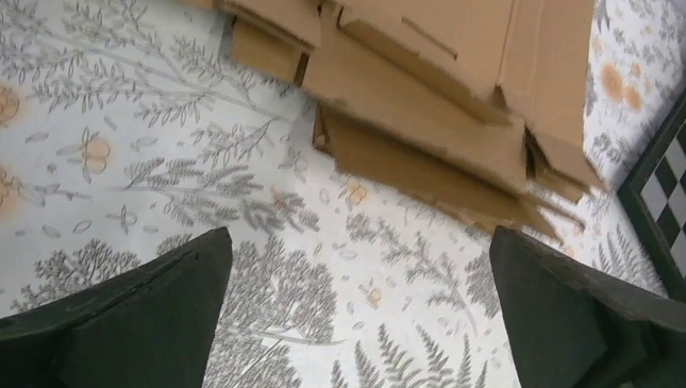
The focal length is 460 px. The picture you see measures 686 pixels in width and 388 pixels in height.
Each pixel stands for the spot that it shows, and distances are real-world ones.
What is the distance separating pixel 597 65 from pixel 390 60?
0.28 m

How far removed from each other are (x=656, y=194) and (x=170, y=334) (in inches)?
18.94

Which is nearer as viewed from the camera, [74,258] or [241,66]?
[74,258]

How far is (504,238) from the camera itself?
139 mm

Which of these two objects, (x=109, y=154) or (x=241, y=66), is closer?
(x=109, y=154)

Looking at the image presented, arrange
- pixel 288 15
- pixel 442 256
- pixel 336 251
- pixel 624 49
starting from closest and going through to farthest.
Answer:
pixel 288 15 → pixel 336 251 → pixel 442 256 → pixel 624 49

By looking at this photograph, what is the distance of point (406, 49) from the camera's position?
0.28 metres

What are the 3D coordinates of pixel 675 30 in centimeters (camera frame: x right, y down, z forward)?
(42.4, -20.8, 54.6)

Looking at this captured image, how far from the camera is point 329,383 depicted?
0.876 feet

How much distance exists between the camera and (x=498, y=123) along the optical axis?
0.32 meters

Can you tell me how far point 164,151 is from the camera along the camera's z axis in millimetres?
239

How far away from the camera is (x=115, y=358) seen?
8.5 centimetres

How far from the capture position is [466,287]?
326mm

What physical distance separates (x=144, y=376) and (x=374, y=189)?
21.6 centimetres

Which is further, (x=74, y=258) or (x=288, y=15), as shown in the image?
(x=288, y=15)

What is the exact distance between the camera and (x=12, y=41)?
21.3 centimetres

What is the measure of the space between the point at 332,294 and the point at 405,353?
2.61 inches

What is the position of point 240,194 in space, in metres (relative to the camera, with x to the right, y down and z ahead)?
(-0.056, 0.000, 0.255)

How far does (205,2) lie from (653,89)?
500 mm

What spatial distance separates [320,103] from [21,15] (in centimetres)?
14.7

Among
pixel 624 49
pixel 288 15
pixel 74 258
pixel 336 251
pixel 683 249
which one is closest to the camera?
pixel 74 258

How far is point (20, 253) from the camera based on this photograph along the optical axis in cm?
20.6

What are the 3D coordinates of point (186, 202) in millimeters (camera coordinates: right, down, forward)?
(-80, 4, 241)
